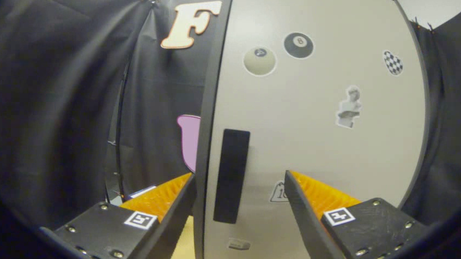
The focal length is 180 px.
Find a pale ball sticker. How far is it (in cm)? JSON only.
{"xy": [260, 61], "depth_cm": 21.9}
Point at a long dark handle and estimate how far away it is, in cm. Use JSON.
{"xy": [232, 176], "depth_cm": 17.9}
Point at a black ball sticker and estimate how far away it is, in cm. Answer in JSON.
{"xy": [298, 44], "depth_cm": 21.6}
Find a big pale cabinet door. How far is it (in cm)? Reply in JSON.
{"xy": [324, 120], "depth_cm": 20.1}
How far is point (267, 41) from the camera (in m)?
0.222
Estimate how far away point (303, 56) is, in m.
0.214
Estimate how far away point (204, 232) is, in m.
0.193
